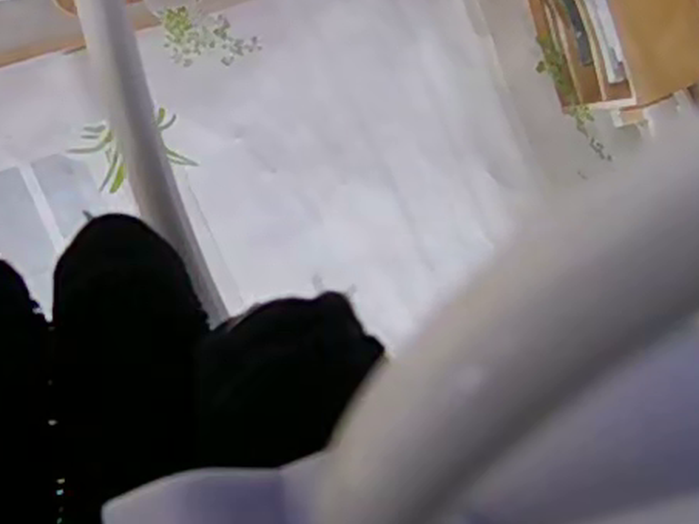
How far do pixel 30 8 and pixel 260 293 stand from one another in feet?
0.82

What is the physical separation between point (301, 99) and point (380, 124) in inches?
2.84

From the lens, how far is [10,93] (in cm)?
53.2

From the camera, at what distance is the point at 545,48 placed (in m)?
0.85

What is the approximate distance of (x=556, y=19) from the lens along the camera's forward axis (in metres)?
0.86

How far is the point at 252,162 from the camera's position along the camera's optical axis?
2.007 ft

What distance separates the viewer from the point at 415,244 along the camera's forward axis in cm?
67.8

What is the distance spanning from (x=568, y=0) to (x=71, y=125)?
1.736 ft

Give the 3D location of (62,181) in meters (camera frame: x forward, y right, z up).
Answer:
(0.531, -0.187, 0.053)

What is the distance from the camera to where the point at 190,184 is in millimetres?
579

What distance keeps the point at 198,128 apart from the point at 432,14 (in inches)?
10.39

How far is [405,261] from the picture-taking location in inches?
26.22

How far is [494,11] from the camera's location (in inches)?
32.00

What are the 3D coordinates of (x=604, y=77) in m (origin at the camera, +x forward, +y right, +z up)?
(0.890, 0.234, 0.173)

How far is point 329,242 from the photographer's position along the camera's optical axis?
0.63 meters

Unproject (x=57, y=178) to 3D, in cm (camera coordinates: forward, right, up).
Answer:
(53.0, -19.0, 5.5)
